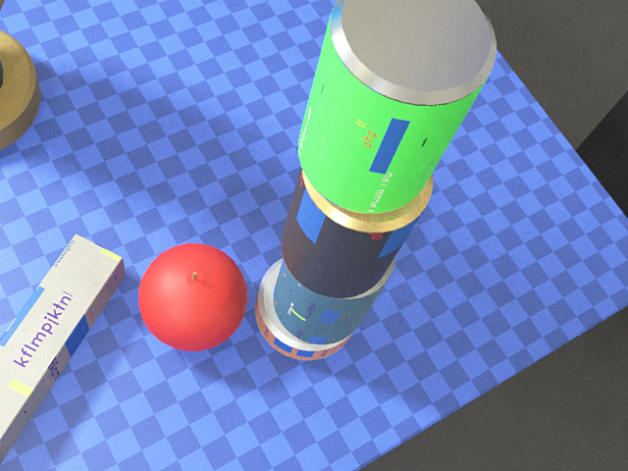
Which has the lower depth value, the can at pixel (391, 97) or point (312, 296)?
the can at pixel (391, 97)
closest to cam between point (232, 200) and point (370, 115)?
point (370, 115)
Depth to point (487, 32), please. I need it in inches. A rough figure will do.
around 14 inches
Checking: how far is the can at pixel (391, 97) from point (312, 186) in inches? A rough figure will do.
around 4 inches
I need to know which is nearer the camera, point (610, 286) or point (312, 186).
point (312, 186)
What's the depth to point (95, 74) in inches? A rough figure will do.
around 29 inches
